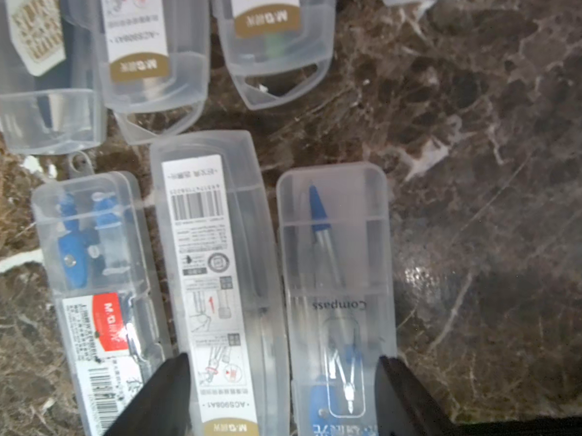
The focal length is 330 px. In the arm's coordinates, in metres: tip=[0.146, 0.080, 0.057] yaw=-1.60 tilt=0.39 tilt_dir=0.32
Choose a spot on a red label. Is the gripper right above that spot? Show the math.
Red label: pixel (106, 304)
Spot straight below the gripper: (295, 305)
Gap right in the picture ≈ -0.080 m
Gap up in the picture ≈ -0.002 m
Picture right, in the arm's axes = (cos(yaw), sin(yaw)) = (cos(-1.60), sin(-1.60)) = (-0.029, -1.000)
Picture up, in the arm's axes = (-sin(yaw), cos(yaw)) = (1.000, -0.029)
Move = gap right * picture right + gap up * picture up = -0.080 * (-0.029, -1.000) + (-0.002) * (1.000, -0.029) = (0.000, 0.080) m
Target = tip + move = (0.146, 0.080) + (0.000, 0.080) = (0.146, 0.160) m
Length of the move = sqrt(0.000^2 + 0.080^2) = 0.080 m
Lined up (within 0.02 m)? 0.080 >= 0.02, so no
